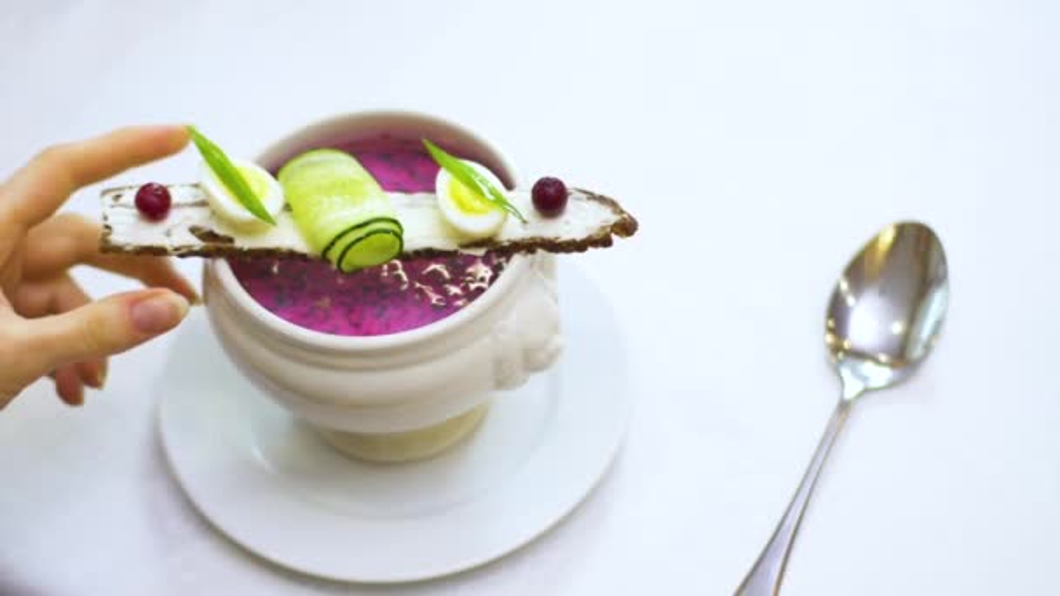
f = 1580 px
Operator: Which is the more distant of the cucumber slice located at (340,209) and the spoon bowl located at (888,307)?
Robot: That's the spoon bowl.
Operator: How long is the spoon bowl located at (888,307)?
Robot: Roughly 7.2 centimetres at its longest.
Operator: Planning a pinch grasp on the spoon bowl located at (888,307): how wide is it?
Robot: My estimate is 4.3 centimetres.
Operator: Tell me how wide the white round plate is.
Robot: 15.4 centimetres, roughly.
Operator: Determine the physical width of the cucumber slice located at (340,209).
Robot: Just about 3.0 centimetres.
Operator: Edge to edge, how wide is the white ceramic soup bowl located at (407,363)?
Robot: About 11.2 centimetres, judging by the image.
